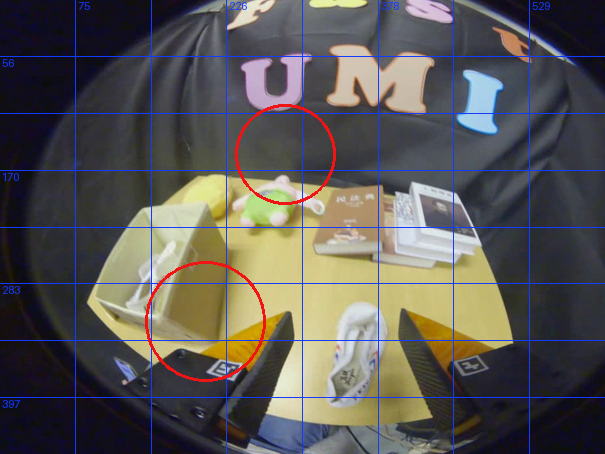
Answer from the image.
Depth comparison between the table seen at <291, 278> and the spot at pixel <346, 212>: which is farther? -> spot at pixel <346, 212>
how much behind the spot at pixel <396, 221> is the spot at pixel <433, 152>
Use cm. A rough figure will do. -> 15
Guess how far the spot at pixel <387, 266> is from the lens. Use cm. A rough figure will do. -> 47
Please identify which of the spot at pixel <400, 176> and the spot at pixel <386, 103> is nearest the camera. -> spot at pixel <386, 103>
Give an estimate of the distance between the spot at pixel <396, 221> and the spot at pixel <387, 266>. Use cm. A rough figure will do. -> 14
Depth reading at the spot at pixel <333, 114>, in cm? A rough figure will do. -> 72
